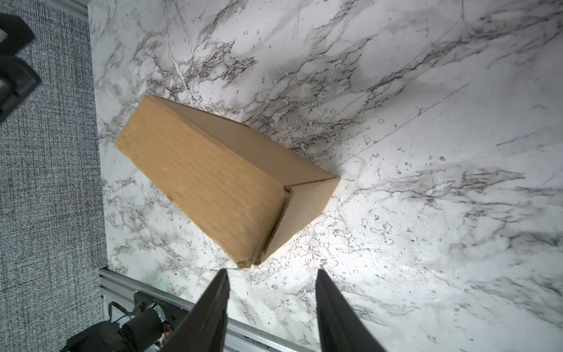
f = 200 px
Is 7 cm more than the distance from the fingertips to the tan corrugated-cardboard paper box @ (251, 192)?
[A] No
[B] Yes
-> [B]
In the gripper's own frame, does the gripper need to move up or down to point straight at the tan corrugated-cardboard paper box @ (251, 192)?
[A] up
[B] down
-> [A]
